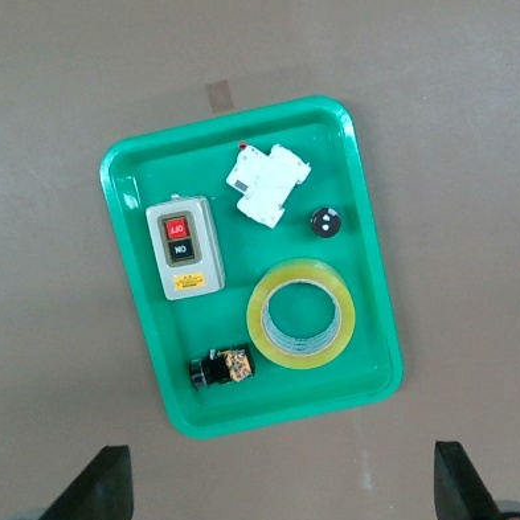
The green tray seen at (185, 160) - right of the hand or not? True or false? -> false
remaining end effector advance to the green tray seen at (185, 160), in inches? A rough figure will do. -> 15 in
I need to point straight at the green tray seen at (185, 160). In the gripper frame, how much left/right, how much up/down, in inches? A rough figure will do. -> left by 5 in, then up by 5 in
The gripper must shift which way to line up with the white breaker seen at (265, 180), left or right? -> left
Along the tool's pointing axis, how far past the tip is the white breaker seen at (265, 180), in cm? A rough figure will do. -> 36 cm
